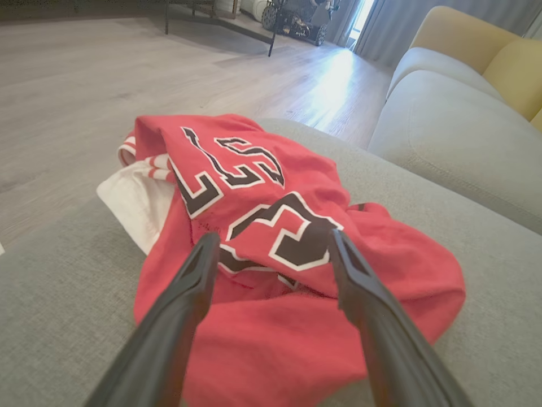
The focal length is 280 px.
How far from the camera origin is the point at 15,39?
3.992 ft

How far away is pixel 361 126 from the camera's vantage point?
153.1cm

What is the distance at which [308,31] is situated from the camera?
2876 mm

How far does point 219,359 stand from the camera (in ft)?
0.382

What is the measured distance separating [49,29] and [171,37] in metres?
0.656

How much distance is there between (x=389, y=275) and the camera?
0.146 m

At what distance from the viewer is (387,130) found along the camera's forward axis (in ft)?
2.482

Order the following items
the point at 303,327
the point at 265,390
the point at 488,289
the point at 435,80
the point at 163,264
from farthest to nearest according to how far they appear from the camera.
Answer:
the point at 435,80, the point at 488,289, the point at 163,264, the point at 303,327, the point at 265,390

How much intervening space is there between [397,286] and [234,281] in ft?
0.294

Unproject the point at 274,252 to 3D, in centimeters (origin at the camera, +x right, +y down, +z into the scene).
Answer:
(0.2, 2.5, 14.1)

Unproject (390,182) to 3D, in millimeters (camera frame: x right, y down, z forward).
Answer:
(141, -25, 324)

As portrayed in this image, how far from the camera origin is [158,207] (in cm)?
17.3

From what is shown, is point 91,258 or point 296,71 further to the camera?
point 296,71

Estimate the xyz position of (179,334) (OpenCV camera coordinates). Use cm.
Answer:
(-2.3, 3.3, 6.7)

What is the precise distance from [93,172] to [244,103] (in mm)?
777

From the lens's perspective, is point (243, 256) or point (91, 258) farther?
point (91, 258)

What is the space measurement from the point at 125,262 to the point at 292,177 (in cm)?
13.0

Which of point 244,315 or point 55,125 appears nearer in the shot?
point 244,315

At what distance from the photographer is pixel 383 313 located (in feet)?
0.223

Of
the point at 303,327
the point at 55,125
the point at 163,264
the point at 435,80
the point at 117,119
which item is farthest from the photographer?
the point at 435,80

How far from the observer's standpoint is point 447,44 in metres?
2.249

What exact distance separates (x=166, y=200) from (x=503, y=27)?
12.593ft

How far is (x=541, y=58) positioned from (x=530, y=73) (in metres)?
0.086
